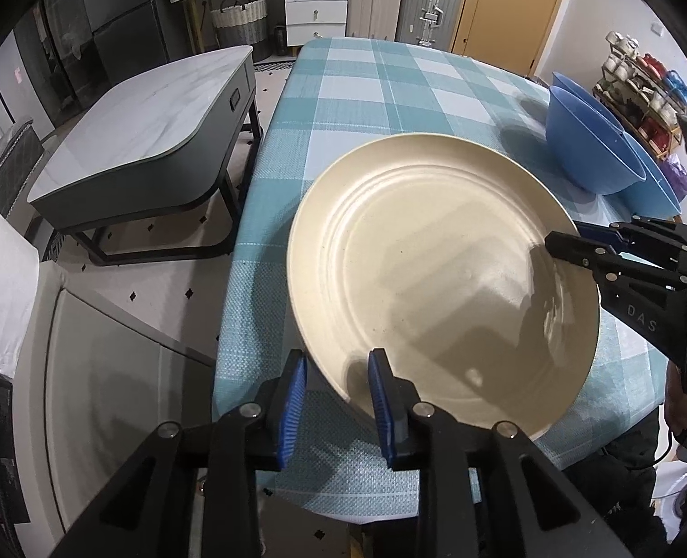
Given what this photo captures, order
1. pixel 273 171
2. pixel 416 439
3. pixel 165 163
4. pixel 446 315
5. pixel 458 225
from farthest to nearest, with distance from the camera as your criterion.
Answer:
1. pixel 165 163
2. pixel 273 171
3. pixel 458 225
4. pixel 446 315
5. pixel 416 439

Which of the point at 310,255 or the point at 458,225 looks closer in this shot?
the point at 310,255

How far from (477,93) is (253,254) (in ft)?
1.34

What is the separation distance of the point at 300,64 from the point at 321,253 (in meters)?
0.35

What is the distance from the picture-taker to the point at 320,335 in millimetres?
123

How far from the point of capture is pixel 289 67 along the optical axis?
1.22 m

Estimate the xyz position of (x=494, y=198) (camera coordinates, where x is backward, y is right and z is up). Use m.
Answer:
(-0.175, 0.110, 0.059)

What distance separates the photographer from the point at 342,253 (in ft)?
0.51

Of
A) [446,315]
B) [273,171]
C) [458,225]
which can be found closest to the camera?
[446,315]

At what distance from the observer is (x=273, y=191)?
19.8 cm

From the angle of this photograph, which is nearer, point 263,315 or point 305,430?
point 305,430

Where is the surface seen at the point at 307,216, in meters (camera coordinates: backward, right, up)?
(-0.143, -0.019, 0.033)

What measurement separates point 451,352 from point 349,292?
2.55 inches

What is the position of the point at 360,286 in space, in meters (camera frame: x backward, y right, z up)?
(-0.150, 0.009, -0.004)

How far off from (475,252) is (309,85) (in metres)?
0.28

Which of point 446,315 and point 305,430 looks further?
point 446,315

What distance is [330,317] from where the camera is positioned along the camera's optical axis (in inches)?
5.33

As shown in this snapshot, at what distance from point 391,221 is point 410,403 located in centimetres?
11.5

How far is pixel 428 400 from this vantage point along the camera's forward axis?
0.13 m

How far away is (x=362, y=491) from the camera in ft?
0.37

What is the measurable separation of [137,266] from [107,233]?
0.815 ft

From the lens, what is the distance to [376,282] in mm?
153

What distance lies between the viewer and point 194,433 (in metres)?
0.06
